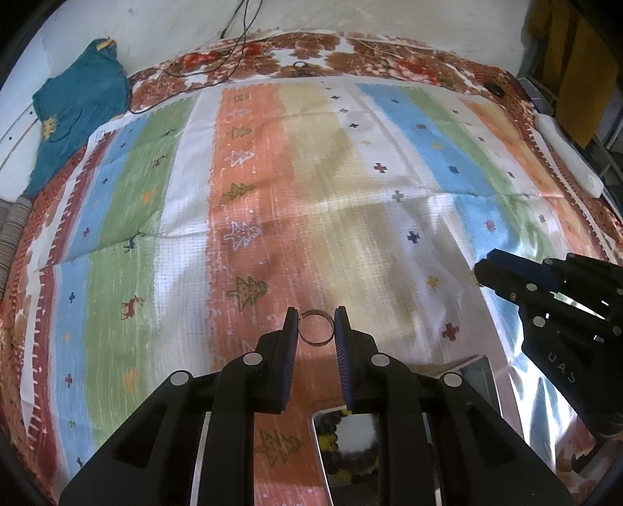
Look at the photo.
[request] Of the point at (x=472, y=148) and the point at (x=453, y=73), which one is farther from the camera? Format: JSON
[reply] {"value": "point at (x=453, y=73)"}
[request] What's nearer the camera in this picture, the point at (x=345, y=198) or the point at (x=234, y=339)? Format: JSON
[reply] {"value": "point at (x=234, y=339)"}
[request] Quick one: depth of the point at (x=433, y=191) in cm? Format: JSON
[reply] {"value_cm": 29.3}
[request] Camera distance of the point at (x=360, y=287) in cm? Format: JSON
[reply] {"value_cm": 23.2}
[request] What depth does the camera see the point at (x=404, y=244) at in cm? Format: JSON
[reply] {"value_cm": 25.6}
